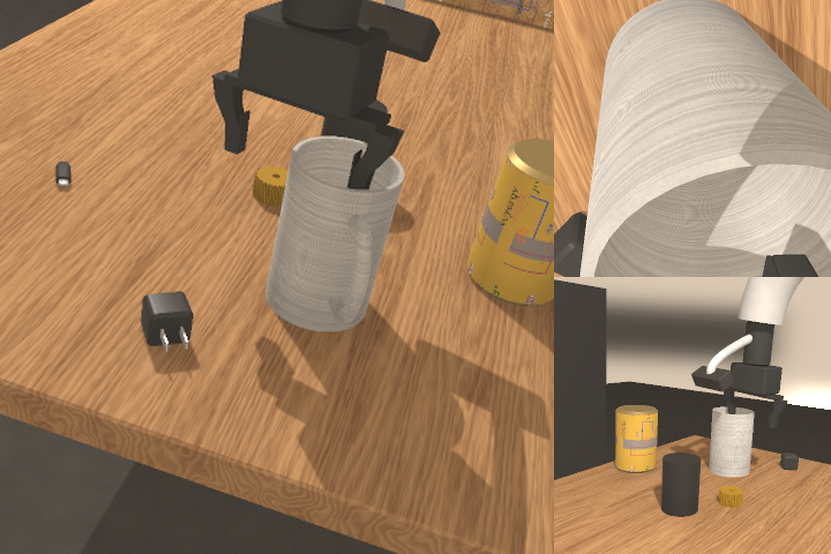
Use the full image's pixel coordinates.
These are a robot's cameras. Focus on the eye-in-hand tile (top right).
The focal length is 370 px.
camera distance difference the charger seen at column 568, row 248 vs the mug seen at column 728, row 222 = 5.2 cm
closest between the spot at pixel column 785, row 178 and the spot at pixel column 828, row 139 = the spot at pixel column 828, row 139
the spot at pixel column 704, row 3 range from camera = 15.0 cm
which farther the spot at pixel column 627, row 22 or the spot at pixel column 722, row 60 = the spot at pixel column 627, row 22
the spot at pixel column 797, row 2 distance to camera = 16.9 cm
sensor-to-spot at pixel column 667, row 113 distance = 8.4 cm
